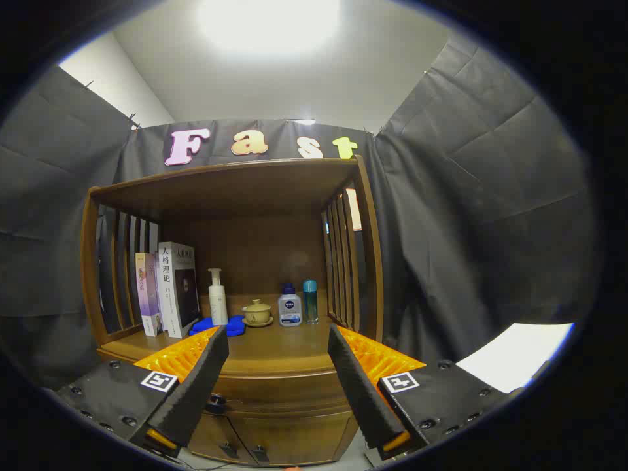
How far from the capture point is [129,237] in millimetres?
396

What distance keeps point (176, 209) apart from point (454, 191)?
3.669ft

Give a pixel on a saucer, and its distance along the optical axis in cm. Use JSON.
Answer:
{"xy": [258, 325], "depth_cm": 49.3}

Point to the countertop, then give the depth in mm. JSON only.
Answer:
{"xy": [279, 350], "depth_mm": 364}

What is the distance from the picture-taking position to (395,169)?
1.380m

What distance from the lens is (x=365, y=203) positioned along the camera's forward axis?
12.93 inches

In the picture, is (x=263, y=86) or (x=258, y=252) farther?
(x=263, y=86)

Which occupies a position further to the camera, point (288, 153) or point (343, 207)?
point (288, 153)

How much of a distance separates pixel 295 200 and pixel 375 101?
2770mm

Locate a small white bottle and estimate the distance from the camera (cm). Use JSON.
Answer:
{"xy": [290, 307], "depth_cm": 52.0}

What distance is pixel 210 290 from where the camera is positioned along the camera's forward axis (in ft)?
1.605

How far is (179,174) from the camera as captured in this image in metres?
0.301

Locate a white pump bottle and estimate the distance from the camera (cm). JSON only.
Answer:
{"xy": [218, 297], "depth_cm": 48.5}

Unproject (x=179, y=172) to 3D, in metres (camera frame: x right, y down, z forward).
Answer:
(-0.225, -0.129, 0.301)

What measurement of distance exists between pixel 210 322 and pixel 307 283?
0.940ft

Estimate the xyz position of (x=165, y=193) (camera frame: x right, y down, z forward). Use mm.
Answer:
(-298, -104, 355)

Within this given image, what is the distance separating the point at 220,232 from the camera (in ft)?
2.035

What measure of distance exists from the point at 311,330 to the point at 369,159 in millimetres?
1613

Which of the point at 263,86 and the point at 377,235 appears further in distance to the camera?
the point at 263,86

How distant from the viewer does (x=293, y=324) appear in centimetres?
51.3

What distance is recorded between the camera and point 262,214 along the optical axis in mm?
625

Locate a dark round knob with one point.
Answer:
(216, 403)
